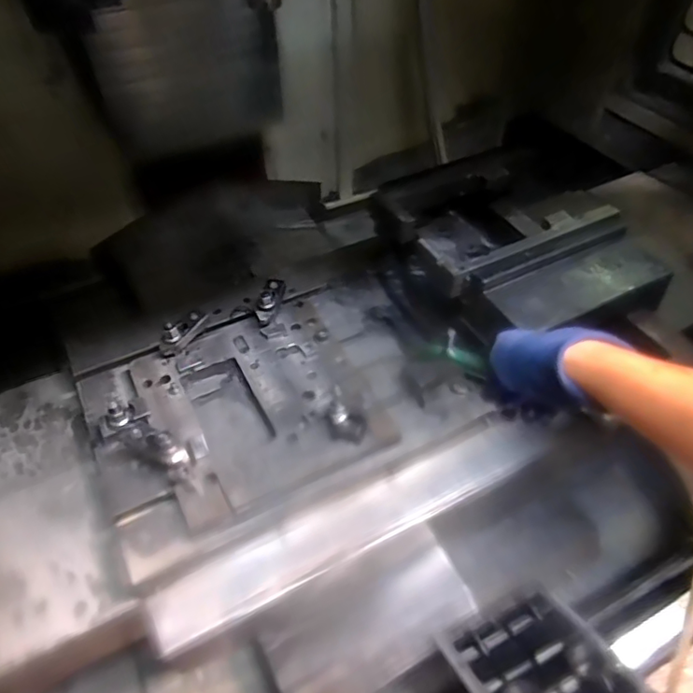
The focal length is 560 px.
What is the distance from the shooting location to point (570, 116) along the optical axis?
79.23 inches

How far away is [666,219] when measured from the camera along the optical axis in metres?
1.626

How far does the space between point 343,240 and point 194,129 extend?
64.4 centimetres

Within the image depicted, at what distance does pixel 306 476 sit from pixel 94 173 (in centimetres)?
111.6

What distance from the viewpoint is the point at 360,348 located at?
3.380ft

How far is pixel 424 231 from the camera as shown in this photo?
3.347 ft

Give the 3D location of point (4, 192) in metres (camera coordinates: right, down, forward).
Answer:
(-0.847, -0.380, 1.396)

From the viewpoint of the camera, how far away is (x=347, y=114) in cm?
171.4

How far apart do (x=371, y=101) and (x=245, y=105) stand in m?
0.384

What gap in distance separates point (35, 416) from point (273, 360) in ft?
1.358

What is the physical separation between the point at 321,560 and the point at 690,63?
5.463ft

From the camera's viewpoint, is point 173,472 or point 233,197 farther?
point 233,197

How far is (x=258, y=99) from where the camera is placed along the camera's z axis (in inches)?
62.06

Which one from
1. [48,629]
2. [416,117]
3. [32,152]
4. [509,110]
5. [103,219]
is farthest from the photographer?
[509,110]

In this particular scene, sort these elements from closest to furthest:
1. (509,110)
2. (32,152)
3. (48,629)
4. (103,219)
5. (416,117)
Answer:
(48,629) → (32,152) → (103,219) → (416,117) → (509,110)

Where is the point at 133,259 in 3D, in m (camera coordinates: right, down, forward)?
(-0.596, -0.244, 1.577)

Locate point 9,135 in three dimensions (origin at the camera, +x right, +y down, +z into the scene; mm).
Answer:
(-811, -508, 1360)

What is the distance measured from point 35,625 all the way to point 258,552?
30.2 cm

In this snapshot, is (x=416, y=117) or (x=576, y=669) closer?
(x=576, y=669)

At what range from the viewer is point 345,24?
5.011 ft

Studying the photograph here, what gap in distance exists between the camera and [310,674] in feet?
3.026

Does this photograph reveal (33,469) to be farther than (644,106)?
No

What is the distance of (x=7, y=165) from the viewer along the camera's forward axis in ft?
4.530
